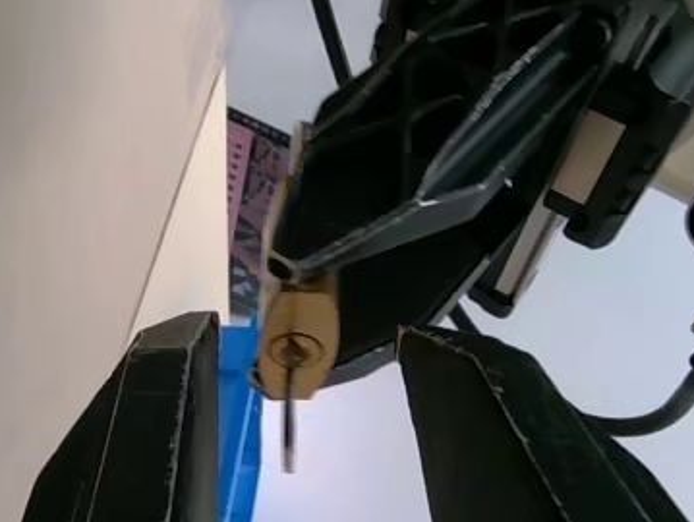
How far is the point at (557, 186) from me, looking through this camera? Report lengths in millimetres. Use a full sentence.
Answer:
The distance from the camera to the point at (557, 186) is 141 millimetres.
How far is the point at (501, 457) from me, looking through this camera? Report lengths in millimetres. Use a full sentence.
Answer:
The distance from the camera to the point at (501, 457) is 74 millimetres.
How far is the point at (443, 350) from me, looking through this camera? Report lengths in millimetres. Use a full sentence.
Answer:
The distance from the camera to the point at (443, 350) is 99 millimetres.
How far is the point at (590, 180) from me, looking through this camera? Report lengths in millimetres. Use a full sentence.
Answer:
The distance from the camera to the point at (590, 180) is 138 millimetres.
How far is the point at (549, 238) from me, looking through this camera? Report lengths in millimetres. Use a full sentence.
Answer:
The distance from the camera to the point at (549, 238) is 157 millimetres.
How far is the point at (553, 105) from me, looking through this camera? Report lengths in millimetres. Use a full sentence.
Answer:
The distance from the camera to the point at (553, 105) is 119 millimetres.
